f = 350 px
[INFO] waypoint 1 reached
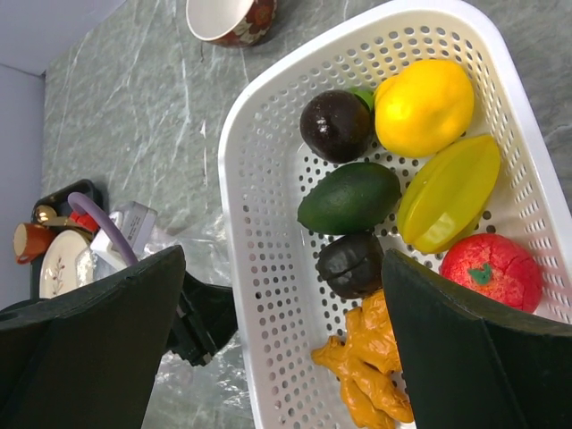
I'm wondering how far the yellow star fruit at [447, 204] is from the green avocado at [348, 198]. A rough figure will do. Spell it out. Seven centimetres.
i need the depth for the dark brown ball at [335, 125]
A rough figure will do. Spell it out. Twenty-nine centimetres.
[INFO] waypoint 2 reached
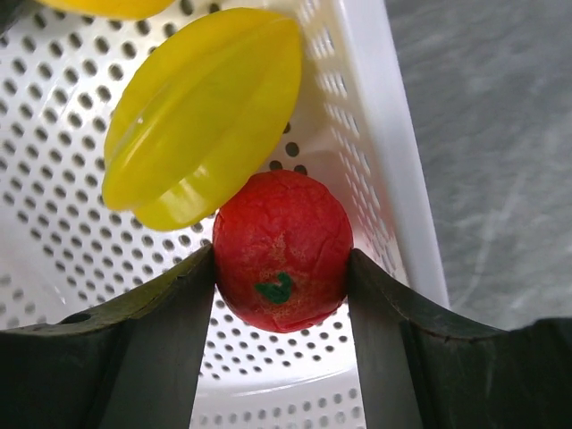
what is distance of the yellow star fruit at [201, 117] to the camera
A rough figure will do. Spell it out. Eleven centimetres.
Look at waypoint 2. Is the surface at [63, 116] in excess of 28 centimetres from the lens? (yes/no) No.
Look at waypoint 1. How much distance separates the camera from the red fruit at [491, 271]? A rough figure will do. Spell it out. Twenty-two centimetres.
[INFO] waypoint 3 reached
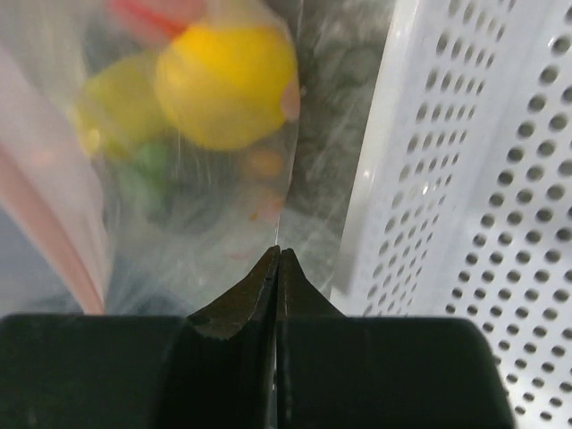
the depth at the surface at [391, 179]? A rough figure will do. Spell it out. Thirteen centimetres.
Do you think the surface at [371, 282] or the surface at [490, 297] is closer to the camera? The surface at [371, 282].
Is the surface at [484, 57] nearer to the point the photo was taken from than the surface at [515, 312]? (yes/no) Yes.
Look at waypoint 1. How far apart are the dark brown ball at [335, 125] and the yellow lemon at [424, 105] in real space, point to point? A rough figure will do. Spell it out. Seven centimetres.
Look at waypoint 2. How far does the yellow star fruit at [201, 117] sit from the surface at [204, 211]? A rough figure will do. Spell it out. Three centimetres.
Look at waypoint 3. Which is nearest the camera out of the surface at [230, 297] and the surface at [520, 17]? The surface at [230, 297].
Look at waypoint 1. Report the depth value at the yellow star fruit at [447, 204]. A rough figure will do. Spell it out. Twenty-four centimetres.
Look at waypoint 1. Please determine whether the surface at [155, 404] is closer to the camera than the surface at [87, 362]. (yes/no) No.
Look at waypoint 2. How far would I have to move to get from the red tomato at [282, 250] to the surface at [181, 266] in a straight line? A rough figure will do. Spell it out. Three centimetres.
